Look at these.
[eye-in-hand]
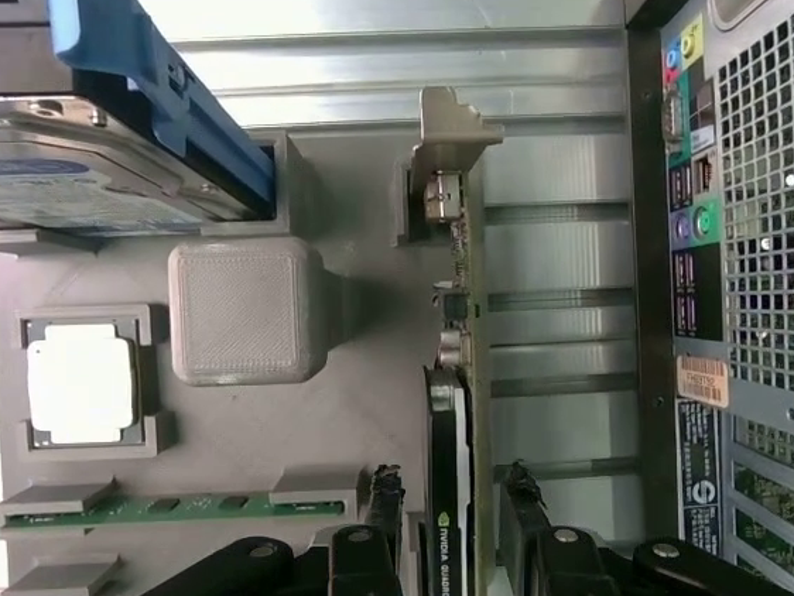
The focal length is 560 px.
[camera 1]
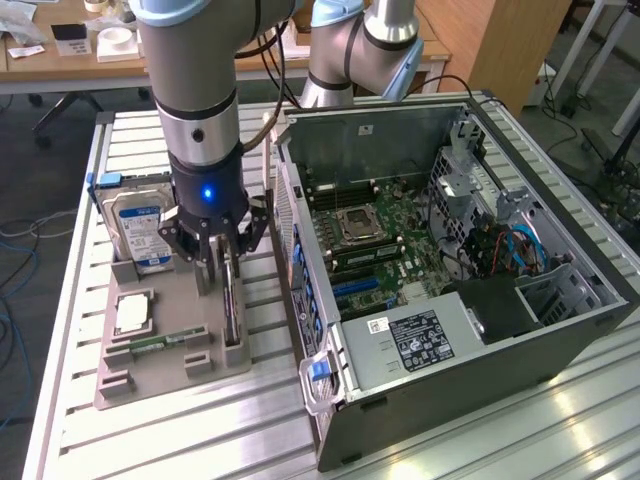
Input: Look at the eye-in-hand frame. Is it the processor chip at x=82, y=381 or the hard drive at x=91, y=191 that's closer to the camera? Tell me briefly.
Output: Pretty sure it's the hard drive.
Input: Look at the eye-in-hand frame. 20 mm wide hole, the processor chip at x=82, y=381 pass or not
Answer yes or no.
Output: No.
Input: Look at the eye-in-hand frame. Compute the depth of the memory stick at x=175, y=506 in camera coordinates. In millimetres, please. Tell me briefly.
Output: 232 mm or so.
